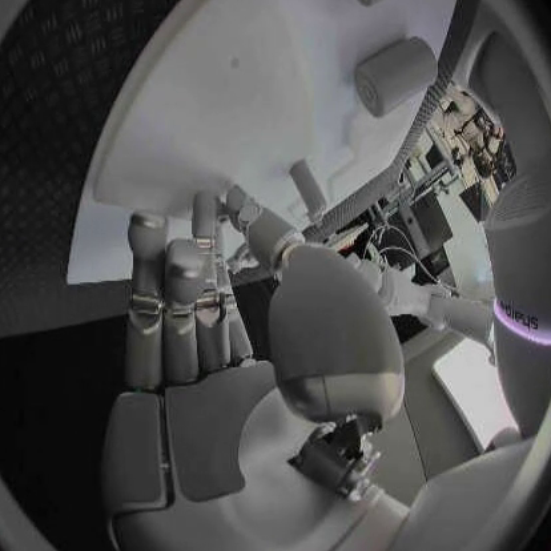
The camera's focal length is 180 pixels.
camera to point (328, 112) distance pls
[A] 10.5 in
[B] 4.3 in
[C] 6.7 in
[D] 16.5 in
B
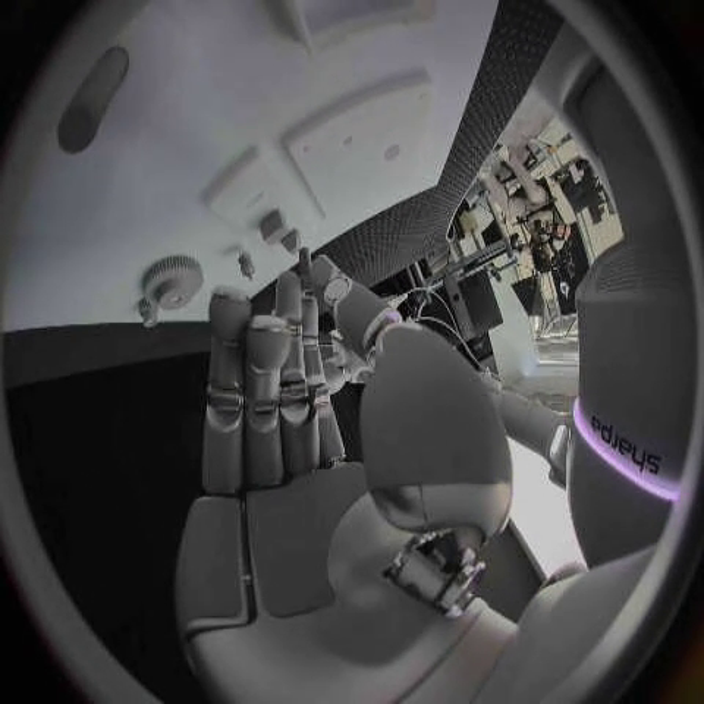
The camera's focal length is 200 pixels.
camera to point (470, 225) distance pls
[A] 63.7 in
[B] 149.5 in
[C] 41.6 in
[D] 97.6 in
C
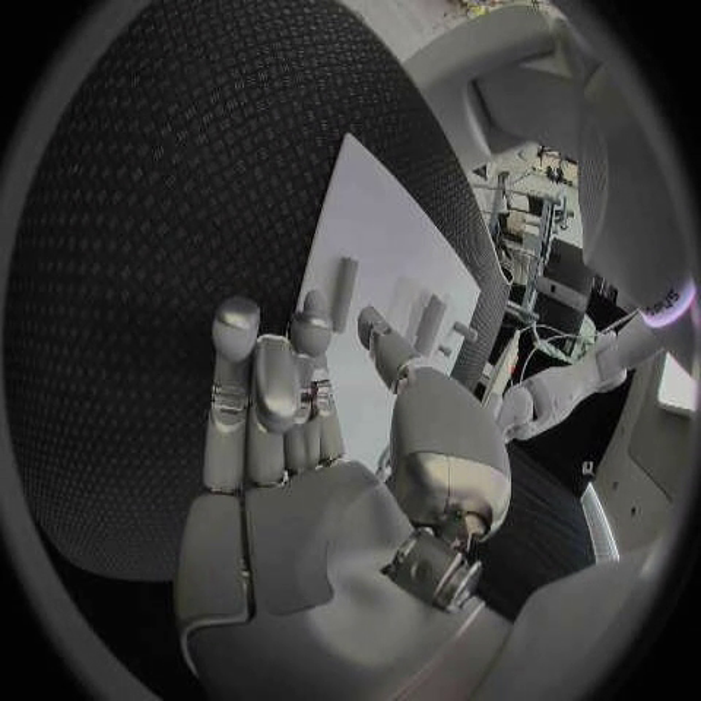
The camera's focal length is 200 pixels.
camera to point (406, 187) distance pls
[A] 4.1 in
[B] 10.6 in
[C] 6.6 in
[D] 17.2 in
C
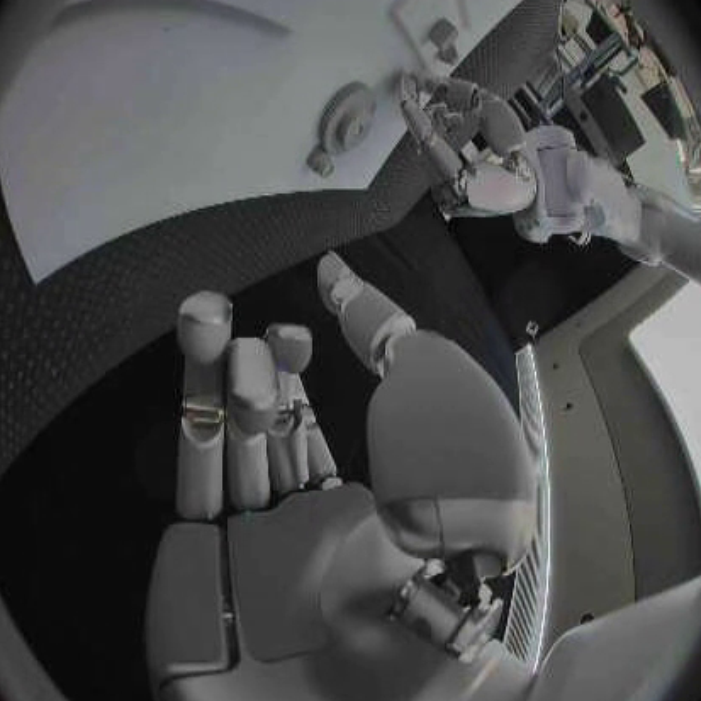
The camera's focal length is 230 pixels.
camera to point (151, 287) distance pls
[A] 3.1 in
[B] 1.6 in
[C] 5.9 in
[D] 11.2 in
C
